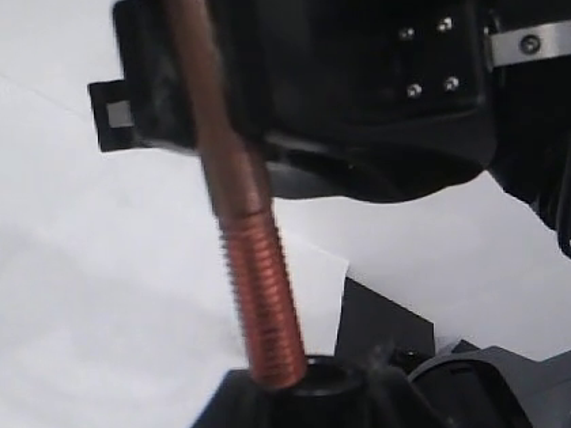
Q1. Report the point-to-point distance between the black sleeve seen at [326, 402] and point [486, 421].
A1. 13.1 inches.

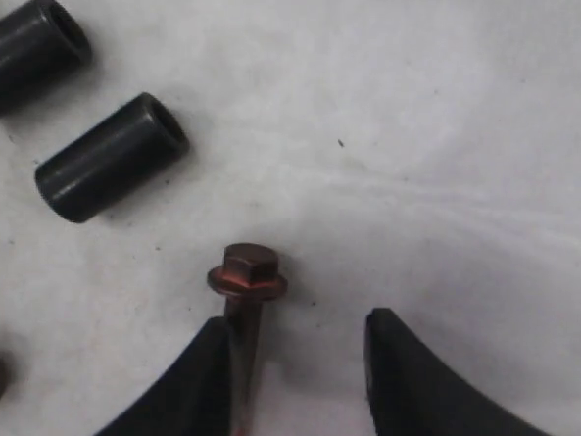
Q2. Report the point-to-point distance between point [164, 314] and point [427, 273].
A2. 2.8 inches.

